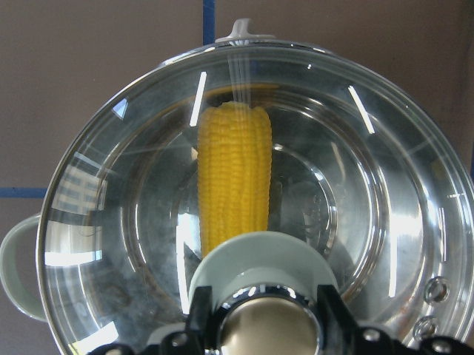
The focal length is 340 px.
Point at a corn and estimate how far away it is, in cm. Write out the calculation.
Pixel: (234, 134)
Edge pixels: (198, 178), (269, 178)
Size in pixels = 269 - 198 = 71 px
True size ~ 4.9 cm
Depth = focal length * true size / size in pixels = 340 * 4.9 / 71 = 23.5 cm
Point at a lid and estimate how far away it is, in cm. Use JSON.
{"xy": [364, 181], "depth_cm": 25.6}
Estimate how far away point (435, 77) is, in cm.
30.1
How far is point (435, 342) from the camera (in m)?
0.104
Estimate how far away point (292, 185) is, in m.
0.288
